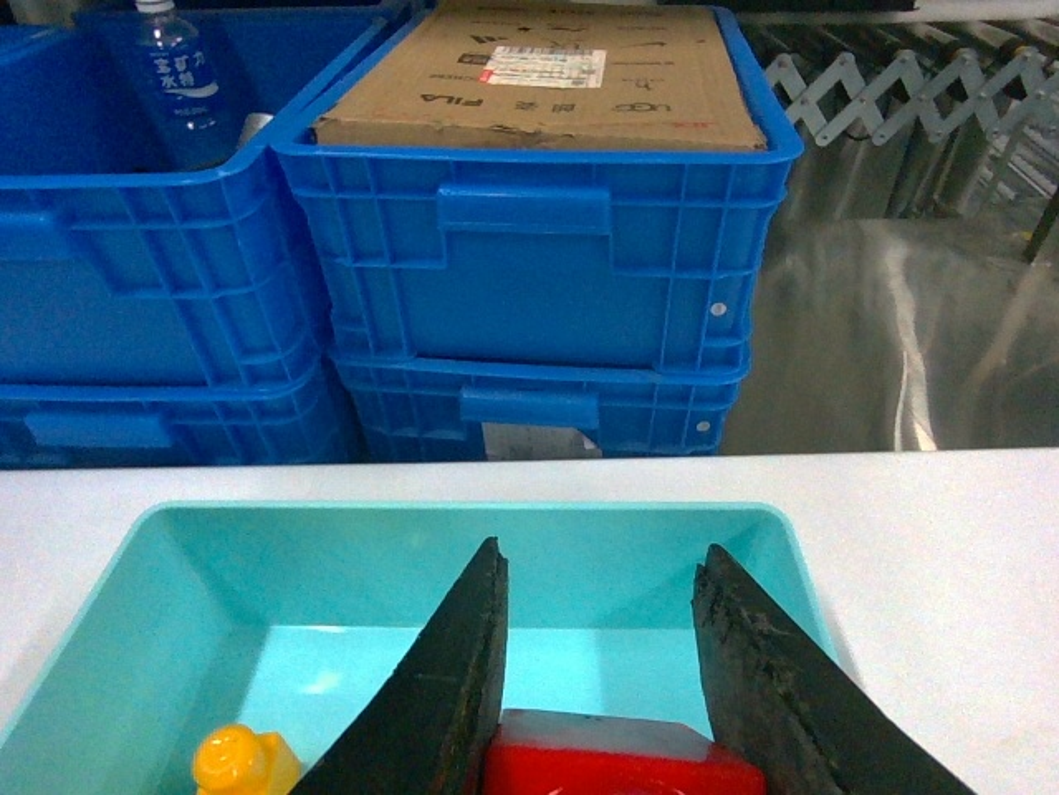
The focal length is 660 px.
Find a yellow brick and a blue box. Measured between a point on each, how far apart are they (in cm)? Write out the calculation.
Yellow brick: at (245, 764), depth ≈ 27.3 cm
Blue box: at (134, 572), depth ≈ 31.0 cm
Gap across the image ≈ 9.8 cm
Depth gap = 31.0 - 27.3 = 3.7 cm
Distance = √(gap across the image² + depth gap²) = √(9.8² + 3.7²) = 10.5 cm
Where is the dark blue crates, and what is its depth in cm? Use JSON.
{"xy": [530, 267], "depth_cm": 43.0}
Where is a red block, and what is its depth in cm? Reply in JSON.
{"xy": [604, 767], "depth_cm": 7.0}
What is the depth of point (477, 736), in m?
0.08
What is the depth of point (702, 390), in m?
0.48
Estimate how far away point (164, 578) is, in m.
0.33
